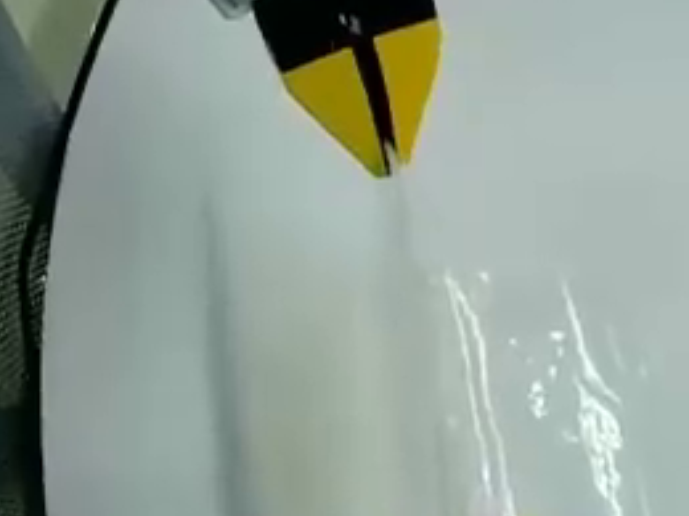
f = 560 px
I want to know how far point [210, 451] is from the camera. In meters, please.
0.196 meters
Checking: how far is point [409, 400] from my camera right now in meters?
0.231 meters
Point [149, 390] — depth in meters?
0.202 meters
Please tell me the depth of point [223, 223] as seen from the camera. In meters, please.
0.253 meters
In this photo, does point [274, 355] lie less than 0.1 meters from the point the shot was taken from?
no
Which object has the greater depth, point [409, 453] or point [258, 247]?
point [258, 247]
